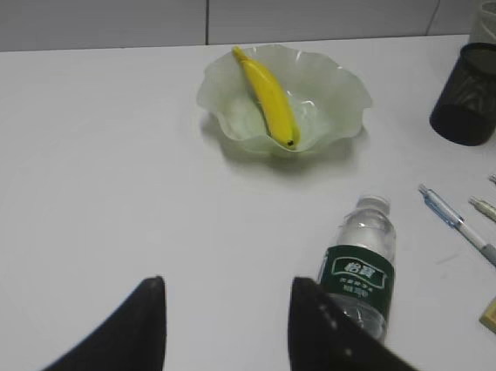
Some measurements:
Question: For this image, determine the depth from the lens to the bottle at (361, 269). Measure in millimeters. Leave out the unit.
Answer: 352

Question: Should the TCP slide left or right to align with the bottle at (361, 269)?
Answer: right

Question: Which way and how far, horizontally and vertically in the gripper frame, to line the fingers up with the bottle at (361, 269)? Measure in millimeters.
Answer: 114 to the right, 109 down

